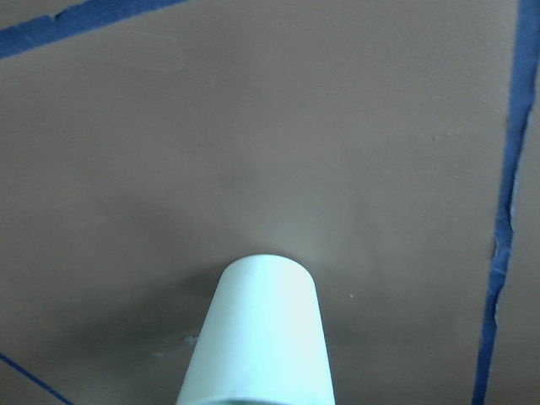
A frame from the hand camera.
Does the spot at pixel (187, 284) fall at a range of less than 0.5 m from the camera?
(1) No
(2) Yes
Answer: (2)
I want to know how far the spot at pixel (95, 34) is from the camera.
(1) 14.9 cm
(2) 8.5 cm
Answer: (1)
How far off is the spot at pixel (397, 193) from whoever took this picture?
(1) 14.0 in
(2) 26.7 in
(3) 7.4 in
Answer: (3)
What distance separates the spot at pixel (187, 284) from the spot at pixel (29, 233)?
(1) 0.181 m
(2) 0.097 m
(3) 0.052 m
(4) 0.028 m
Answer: (2)
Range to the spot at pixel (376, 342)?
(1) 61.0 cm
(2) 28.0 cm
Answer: (2)
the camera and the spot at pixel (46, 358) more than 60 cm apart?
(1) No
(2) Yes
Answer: (1)
